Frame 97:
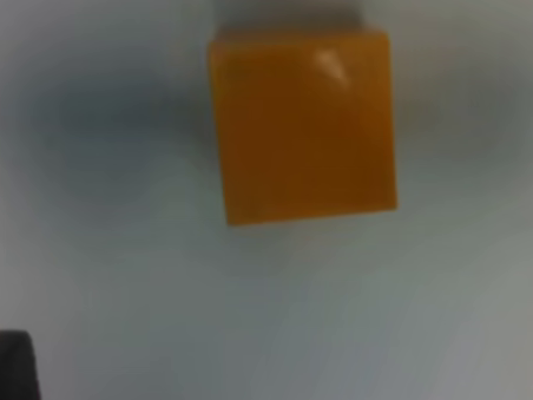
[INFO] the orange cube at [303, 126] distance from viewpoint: 0.172 m.
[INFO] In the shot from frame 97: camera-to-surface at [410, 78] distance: 0.203 m.
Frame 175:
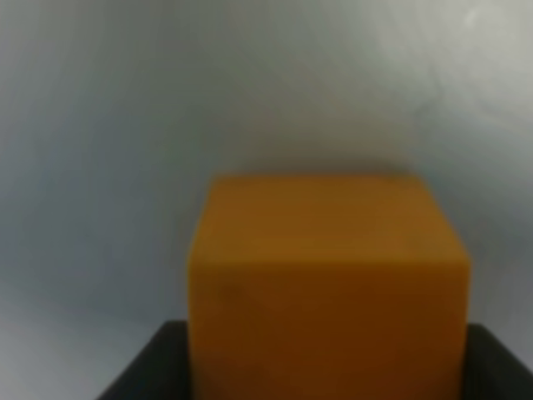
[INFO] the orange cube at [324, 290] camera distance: 0.111 m.
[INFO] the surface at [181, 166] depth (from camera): 0.153 m.
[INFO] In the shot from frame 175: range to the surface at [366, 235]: 0.119 m.
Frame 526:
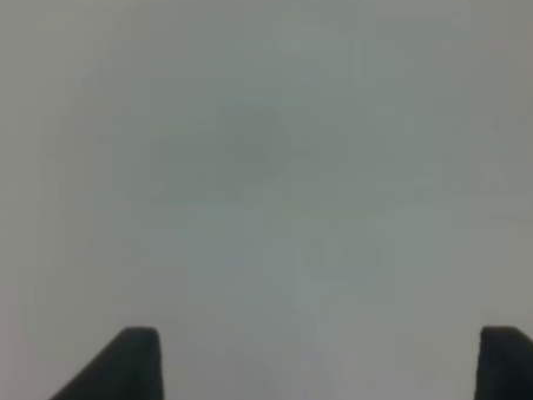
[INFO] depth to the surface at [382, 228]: 0.402 m.
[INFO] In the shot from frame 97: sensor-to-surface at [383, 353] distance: 0.229 m.
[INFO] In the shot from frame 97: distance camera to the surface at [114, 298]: 0.224 m.
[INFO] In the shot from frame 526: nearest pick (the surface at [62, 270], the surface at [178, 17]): The surface at [62, 270].
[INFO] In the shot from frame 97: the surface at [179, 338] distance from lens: 0.228 m.
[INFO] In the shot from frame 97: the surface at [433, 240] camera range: 0.217 m.
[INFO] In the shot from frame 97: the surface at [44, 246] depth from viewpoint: 0.219 m.
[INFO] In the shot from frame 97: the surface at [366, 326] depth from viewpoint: 0.226 m.
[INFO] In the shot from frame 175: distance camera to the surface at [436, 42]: 0.136 m.
